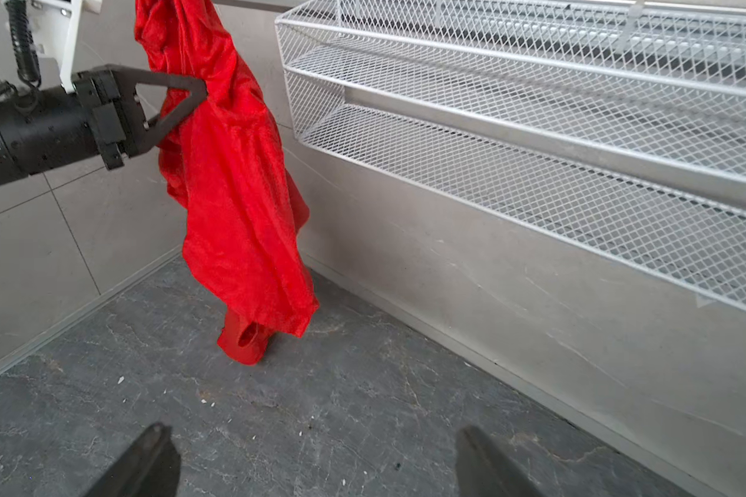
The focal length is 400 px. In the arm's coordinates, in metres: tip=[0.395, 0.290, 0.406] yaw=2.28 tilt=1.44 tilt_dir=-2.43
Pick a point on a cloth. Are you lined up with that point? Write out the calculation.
Cloth: at (223, 169)
Where the gripper would land if lowered straight down: below the image
Gap right in the image: about -0.081 m
Gap up in the image: about 0.275 m
Image right, in the arm's axes = (cos(yaw), sin(yaw)) = (cos(2.28), sin(2.28)) = (-0.651, 0.759)
Image up, in the arm's axes = (-sin(yaw), cos(yaw)) = (-0.759, -0.651)
Move = gap right * image right + gap up * image up = -0.081 * (-0.651, 0.759) + 0.275 * (-0.759, -0.651) = (-0.156, -0.241) m
Target = tip + move = (0.395, 0.290) + (-0.156, -0.241) = (0.239, 0.049) m
Distance to move = sqrt((-0.156)^2 + (-0.241)^2) = 0.287 m
Lined up (within 0.02 m)? 0.287 >= 0.02, so no
